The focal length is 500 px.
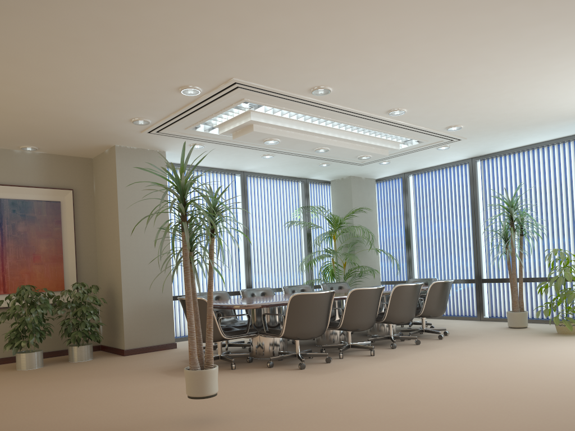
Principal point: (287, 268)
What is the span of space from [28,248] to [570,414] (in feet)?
22.7

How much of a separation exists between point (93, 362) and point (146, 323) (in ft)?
3.12

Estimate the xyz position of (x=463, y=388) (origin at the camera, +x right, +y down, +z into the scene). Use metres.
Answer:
(1.53, 1.04, 4.30)

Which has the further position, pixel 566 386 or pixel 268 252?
pixel 268 252

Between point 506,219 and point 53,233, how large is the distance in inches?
273

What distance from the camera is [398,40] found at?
429 centimetres

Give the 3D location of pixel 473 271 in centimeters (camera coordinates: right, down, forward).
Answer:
(352, 6, 938)

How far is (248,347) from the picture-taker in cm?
731

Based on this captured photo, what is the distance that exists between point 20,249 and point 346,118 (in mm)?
4931

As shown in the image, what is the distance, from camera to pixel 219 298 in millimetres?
7306

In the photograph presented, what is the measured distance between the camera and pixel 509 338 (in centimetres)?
692

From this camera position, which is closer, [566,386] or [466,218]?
[566,386]

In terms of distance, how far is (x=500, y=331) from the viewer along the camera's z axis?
7694 millimetres

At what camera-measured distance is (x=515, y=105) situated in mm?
6237

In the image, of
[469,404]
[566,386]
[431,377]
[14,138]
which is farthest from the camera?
[14,138]

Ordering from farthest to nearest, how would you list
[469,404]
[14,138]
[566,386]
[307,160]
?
[307,160] → [14,138] → [566,386] → [469,404]

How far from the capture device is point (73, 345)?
6930 millimetres

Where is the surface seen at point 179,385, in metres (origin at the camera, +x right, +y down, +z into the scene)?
(-1.08, 1.18, 4.96)

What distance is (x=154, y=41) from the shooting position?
4.09 metres

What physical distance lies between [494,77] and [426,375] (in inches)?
127

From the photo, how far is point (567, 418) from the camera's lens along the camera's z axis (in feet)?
11.0

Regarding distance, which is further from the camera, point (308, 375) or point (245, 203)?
point (245, 203)

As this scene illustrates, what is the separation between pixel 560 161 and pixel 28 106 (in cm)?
787
